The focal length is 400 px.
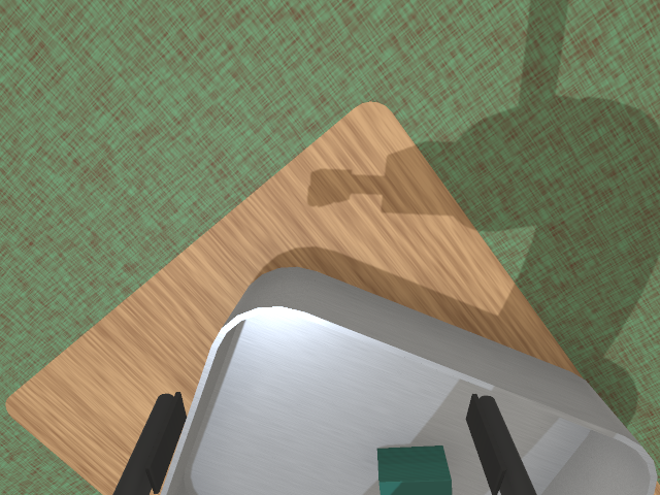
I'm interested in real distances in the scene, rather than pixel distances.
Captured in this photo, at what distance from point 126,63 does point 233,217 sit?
0.111m

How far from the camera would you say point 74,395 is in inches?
12.74

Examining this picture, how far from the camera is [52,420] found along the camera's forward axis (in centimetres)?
33.4

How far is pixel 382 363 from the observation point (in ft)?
0.953

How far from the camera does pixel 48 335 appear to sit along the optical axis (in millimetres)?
308

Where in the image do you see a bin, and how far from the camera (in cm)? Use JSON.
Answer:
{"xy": [369, 398], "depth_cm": 30.1}

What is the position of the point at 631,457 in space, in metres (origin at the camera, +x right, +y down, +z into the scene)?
(0.191, 0.133, 0.253)

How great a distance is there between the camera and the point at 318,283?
10.17 inches

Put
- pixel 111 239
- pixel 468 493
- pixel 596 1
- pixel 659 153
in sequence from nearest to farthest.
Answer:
pixel 596 1 < pixel 659 153 < pixel 111 239 < pixel 468 493

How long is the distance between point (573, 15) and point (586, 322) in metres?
0.191

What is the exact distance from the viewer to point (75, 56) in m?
0.242

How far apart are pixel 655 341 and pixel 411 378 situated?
16.7 centimetres

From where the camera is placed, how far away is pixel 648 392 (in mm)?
287

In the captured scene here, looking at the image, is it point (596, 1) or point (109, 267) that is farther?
point (109, 267)

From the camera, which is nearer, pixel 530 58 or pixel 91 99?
pixel 530 58

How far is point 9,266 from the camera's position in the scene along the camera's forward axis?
0.291 metres

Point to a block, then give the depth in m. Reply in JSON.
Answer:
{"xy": [414, 471], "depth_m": 0.290}

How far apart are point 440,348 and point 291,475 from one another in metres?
0.185

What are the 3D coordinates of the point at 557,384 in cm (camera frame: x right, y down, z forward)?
(14.7, 8.8, 25.8)
